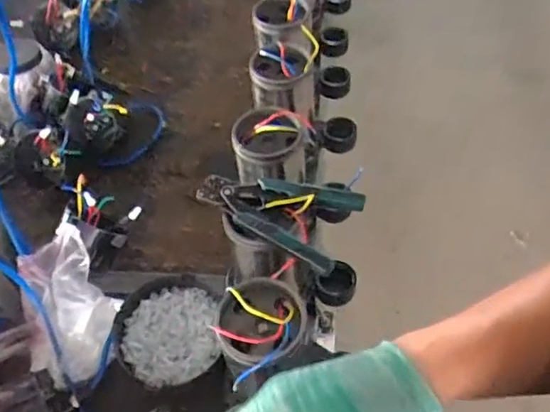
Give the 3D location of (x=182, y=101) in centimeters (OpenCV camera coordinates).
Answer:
(-17.1, -19.3, 102.5)

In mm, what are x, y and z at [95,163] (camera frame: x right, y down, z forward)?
(-287, -68, 884)

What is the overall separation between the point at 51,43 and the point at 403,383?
1.02m

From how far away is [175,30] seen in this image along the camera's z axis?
1.15 metres

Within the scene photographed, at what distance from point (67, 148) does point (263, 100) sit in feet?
1.02

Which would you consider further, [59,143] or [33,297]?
[59,143]

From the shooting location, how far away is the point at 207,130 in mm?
962

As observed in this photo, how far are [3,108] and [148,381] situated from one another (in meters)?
0.57

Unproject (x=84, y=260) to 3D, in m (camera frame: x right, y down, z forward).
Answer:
(-0.233, 0.066, 0.677)

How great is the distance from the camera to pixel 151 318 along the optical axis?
0.72 meters

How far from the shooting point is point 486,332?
350 millimetres

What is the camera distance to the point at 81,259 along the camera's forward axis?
0.68 metres

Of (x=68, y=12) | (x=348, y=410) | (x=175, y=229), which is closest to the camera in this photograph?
(x=348, y=410)

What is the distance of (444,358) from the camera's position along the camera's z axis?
13.39 inches

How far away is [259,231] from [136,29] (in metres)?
0.72

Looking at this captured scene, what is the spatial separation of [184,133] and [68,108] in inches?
7.54

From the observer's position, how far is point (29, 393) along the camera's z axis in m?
0.61

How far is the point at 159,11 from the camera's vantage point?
3.793ft

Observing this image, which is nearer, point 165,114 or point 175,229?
point 175,229

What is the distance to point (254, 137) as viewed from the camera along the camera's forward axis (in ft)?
2.30

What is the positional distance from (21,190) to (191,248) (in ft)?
0.96

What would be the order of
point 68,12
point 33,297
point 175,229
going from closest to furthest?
point 33,297 → point 175,229 → point 68,12

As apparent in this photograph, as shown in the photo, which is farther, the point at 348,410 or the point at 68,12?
the point at 68,12
